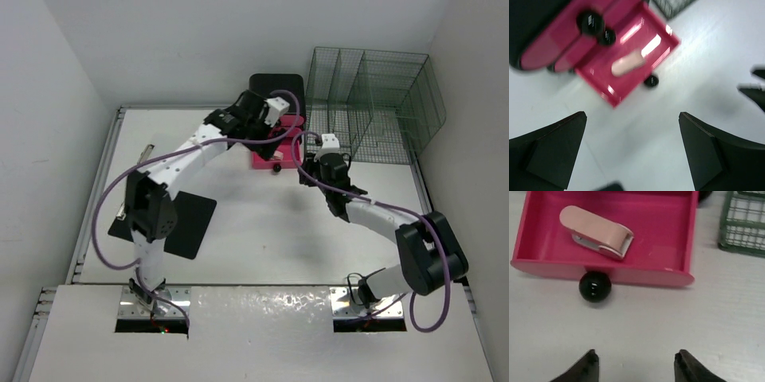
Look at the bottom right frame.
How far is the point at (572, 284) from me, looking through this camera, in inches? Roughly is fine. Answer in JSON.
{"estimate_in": 12}
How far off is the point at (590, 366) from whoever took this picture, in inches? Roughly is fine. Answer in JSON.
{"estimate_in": 5}
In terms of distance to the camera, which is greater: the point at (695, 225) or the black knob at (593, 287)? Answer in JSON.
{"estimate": "point at (695, 225)"}
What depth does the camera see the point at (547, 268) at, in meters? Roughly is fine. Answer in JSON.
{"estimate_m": 0.28}
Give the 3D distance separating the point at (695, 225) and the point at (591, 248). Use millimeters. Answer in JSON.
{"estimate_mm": 109}
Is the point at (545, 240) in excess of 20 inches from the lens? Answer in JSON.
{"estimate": false}
